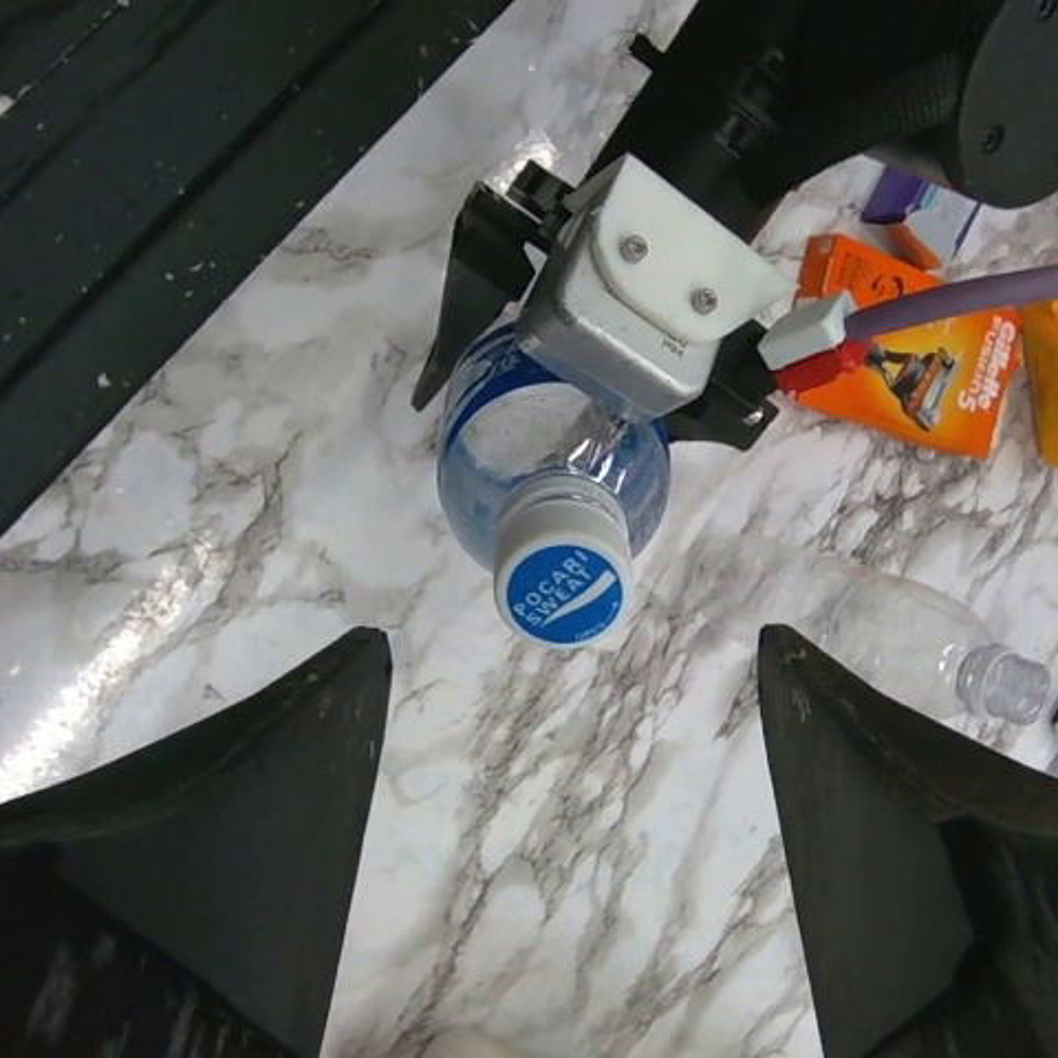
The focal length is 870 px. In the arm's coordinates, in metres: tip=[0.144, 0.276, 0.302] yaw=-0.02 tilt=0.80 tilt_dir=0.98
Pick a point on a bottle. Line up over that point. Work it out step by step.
Bottle: at (552, 486)
Going straight down, the gripper lands at: (488, 594)
Gap right in the picture ~ 0.020 m
Gap up in the picture ~ 0.019 m
Picture right, in the arm's axes = (cos(yaw), sin(yaw)) = (cos(-0.02), sin(-0.02)) = (1.000, -0.020)
Picture up, in the arm's axes = (-sin(yaw), cos(yaw)) = (0.020, 1.000)
Move = gap right * picture right + gap up * picture up = 0.020 * (1.000, -0.020) + 0.019 * (0.020, 1.000) = (0.020, 0.019) m
Goal = tip + move = (0.144, 0.276) + (0.020, 0.019) = (0.164, 0.295) m
Distance to move = sqrt(0.020**2 + 0.019**2) = 0.028 m
Lined up already (within 0.02 m)? 0.028 >= 0.02, so no
